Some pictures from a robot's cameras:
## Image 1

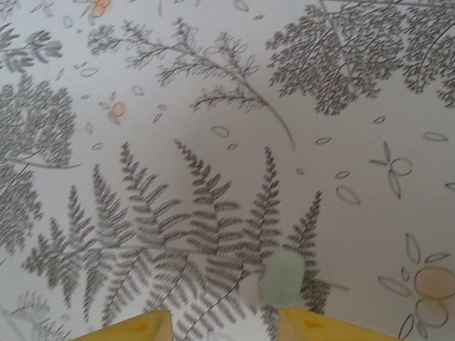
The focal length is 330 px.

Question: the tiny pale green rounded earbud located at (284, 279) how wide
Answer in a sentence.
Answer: I'd estimate 1.5 centimeters.

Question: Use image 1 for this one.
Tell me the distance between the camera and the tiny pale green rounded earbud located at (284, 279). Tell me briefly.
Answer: Maybe 12.3 centimeters.

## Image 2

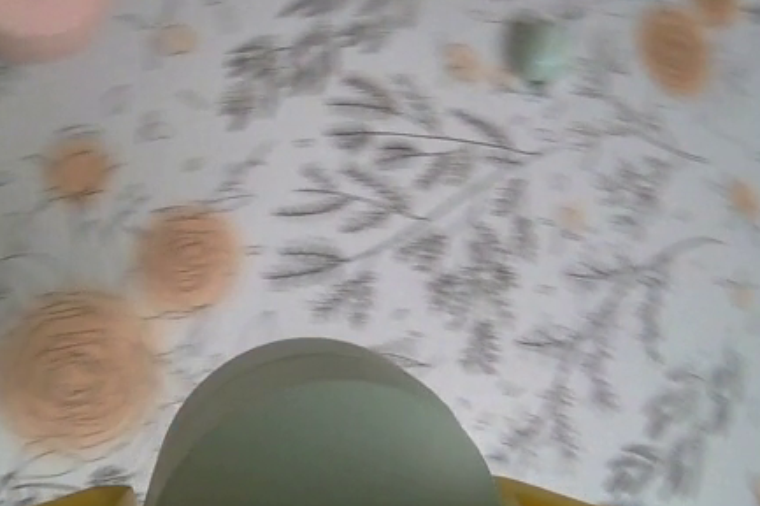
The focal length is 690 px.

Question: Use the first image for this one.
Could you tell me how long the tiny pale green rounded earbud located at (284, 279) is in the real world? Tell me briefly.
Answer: Estimated 2.2 centimeters.

